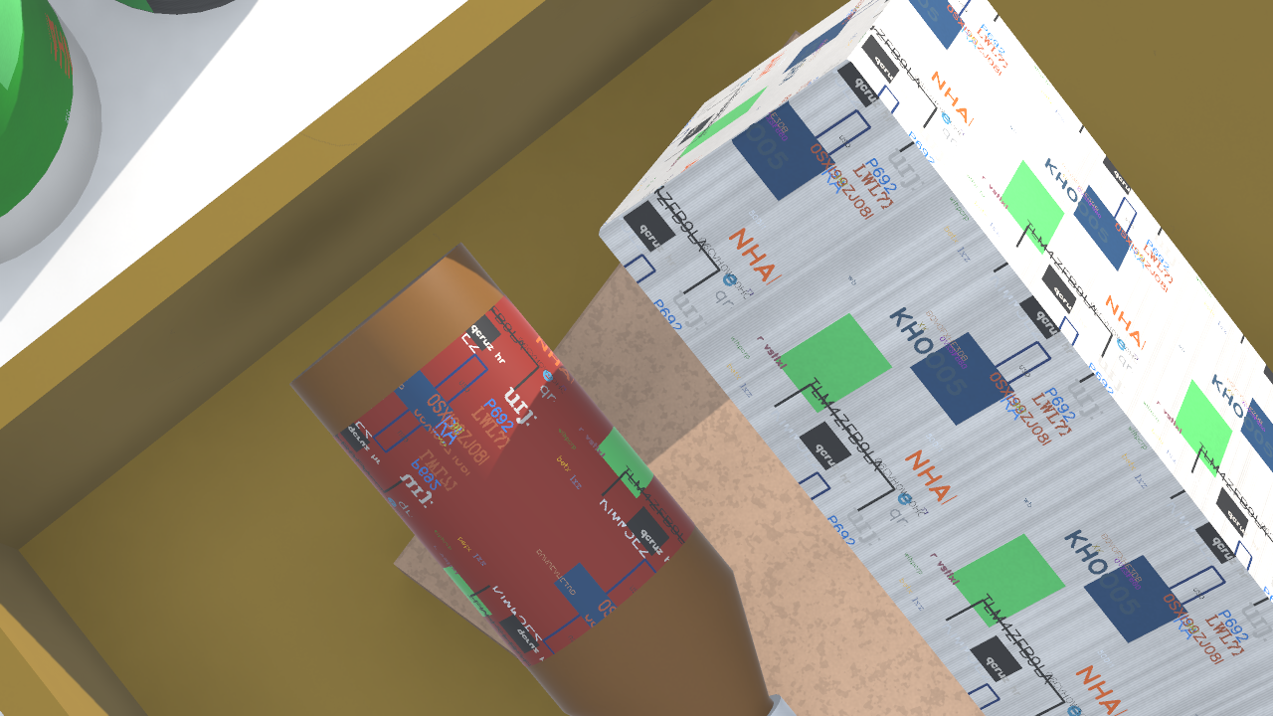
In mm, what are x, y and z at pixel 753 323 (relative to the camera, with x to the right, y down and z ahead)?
(23, -7, 611)

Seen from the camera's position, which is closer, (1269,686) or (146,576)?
(1269,686)

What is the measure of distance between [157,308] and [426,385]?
60 millimetres

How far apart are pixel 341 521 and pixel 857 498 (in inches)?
6.81

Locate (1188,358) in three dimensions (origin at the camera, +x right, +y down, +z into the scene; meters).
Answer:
(0.113, 0.000, 0.626)

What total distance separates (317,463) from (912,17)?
0.217 metres

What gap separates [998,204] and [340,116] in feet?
0.468

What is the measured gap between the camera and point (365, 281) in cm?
75.7

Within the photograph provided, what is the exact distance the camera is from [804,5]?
0.766 meters

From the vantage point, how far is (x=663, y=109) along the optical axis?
2.502 feet

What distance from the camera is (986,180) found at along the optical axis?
0.596 metres

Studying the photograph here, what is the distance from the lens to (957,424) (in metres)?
0.606

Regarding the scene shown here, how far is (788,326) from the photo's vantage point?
1.997 ft

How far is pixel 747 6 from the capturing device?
766 millimetres

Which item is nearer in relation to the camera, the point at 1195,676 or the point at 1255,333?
the point at 1195,676

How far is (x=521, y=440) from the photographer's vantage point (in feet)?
2.159

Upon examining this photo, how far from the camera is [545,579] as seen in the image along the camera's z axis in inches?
25.98

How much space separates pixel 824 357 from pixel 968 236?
0.137ft

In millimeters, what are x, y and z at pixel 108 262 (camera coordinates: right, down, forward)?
(-131, -24, 760)

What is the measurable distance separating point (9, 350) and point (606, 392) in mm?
154

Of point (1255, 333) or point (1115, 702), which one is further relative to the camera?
point (1255, 333)
